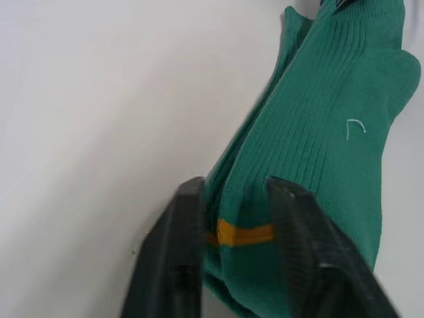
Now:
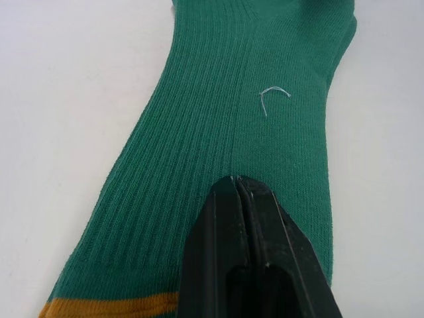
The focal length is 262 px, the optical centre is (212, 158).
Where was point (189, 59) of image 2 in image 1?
[298, 55]
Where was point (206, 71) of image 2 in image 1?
[309, 68]
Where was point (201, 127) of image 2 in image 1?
[302, 111]
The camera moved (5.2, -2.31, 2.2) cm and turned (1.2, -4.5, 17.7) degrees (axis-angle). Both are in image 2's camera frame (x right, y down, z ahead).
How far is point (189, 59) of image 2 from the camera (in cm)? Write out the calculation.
In image 1: (298, 55)
Lens distortion: small
Without the rotation = (298, 55) rotated by (-1.2, 4.5, -17.7) degrees = (285, 34)
Disparity in x = 285 - 189 = 96 px
Pixels from centre = 285 - 212 = 73 px
Depth = (focal length * move right - pixels from centre * move ahead) / disparity = (262 * 5.2 - 73 * 2.2) / 96 = (1362.4 - 160.6) / 96 = 1201.8 / 96 = 12.5 cm
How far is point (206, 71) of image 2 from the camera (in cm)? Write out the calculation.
In image 1: (309, 68)
Lens distortion: small
Without the rotation = (309, 68) rotated by (-1.2, 4.5, -17.7) degrees = (300, 43)
Disparity in x = 300 - 206 = 94 px
Pixels from centre = 300 - 212 = 88 px
Depth = (focal length * move right - pixels from centre * move ahead) / disparity = (262 * 5.2 - 88 * 2.2) / 94 = (1362.4 - 193.6) / 94 = 1168.8 / 94 = 12.4 cm
